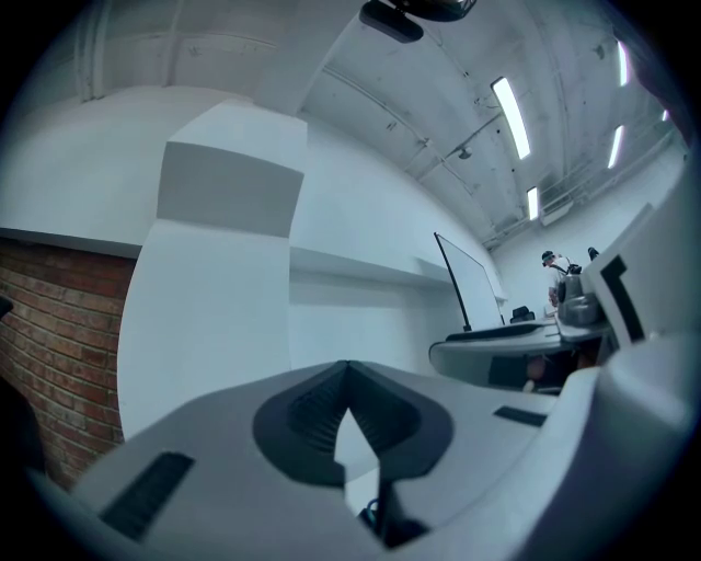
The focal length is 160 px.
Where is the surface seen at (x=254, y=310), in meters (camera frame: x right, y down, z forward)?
(-0.226, 0.074, 0.356)

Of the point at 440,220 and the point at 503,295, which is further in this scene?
the point at 503,295

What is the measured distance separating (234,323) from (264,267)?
0.161 metres

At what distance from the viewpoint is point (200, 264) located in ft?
1.050

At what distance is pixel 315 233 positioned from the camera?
593 millimetres

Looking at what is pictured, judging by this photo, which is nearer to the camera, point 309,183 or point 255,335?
point 255,335

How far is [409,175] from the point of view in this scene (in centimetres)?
191.5

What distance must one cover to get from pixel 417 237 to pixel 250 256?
1.084 meters

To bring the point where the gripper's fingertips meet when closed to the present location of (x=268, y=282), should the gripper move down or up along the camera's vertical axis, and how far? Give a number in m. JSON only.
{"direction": "up", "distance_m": 0.046}

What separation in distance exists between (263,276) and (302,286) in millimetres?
255

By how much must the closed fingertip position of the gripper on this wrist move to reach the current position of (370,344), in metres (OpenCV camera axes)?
(0.086, 0.243, 0.607)

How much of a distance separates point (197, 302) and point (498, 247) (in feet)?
20.604

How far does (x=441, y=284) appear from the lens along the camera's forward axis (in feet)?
3.702

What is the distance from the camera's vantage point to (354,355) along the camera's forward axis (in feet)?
2.141

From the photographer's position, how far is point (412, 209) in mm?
1334

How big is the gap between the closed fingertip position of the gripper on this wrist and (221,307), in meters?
0.363

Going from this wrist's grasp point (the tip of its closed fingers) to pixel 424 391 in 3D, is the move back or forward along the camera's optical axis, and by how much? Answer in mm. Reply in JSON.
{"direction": "back", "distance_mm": 50}

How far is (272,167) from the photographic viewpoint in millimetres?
373

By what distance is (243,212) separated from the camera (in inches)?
15.45

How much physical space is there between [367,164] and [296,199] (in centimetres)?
112.5

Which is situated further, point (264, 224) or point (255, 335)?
point (264, 224)

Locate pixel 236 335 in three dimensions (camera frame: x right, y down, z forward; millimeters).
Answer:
(-251, 124, 312)

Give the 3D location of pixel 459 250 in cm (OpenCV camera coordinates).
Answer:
(85.1, -22.6, 114.2)

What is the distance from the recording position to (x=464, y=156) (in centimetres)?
147.3

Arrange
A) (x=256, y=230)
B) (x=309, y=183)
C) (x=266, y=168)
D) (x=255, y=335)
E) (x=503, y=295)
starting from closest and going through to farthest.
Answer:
(x=255, y=335) → (x=266, y=168) → (x=256, y=230) → (x=309, y=183) → (x=503, y=295)

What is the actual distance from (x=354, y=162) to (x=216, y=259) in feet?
3.908

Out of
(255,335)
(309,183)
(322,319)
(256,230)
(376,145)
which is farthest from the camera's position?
(376,145)
